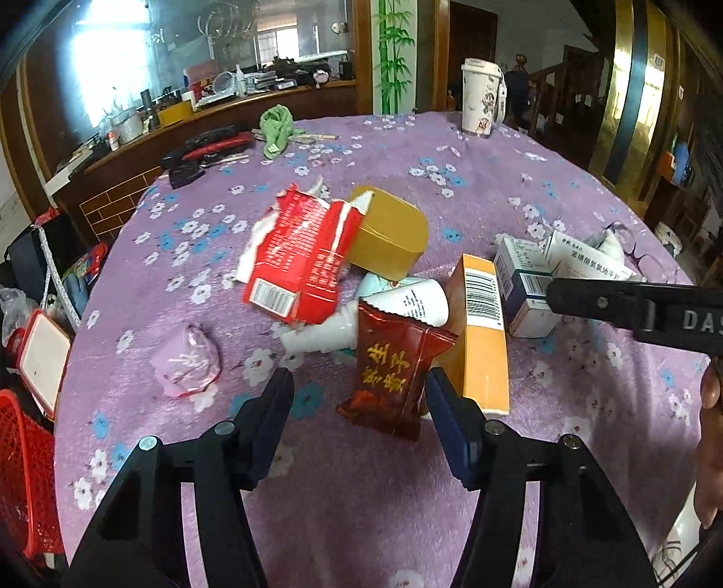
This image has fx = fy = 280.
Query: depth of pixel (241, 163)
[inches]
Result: 16.3 inches
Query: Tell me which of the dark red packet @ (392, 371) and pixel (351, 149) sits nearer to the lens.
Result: the dark red packet @ (392, 371)
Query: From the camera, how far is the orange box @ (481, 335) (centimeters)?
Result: 13.5 centimeters
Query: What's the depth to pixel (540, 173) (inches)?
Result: 14.7 inches
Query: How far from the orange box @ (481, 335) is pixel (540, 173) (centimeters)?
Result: 42.4 centimeters
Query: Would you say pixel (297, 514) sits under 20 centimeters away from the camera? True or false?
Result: true
